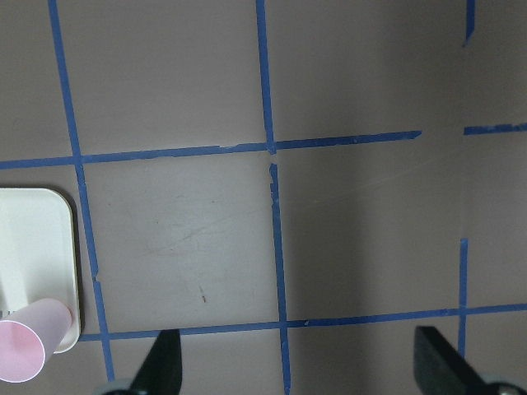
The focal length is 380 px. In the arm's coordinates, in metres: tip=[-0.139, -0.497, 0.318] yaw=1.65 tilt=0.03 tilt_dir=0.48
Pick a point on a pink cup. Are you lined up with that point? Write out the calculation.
Pink cup: at (34, 331)
Going straight down, the gripper lands at: (274, 208)
Error right in the picture ≈ -0.272 m
Error up in the picture ≈ -0.118 m
Picture right, in the arm's axes = (cos(yaw), sin(yaw)) = (cos(1.65), sin(1.65)) = (-0.079, 0.997)
Picture up, in the arm's axes = (-sin(yaw), cos(yaw)) = (-0.997, -0.079)
Move = error right × picture right + error up × picture up = -0.272 × (-0.079, 0.997) + (-0.118) × (-0.997, -0.079) = (0.139, -0.262) m
Target = tip + move = (-0.139, -0.497) + (0.139, -0.262) = (0.000, -0.759) m
Distance to move = √(0.139² + (-0.262)²) = 0.297 m
Lined up (within 0.02 m)? 0.297 ≥ 0.02, so no
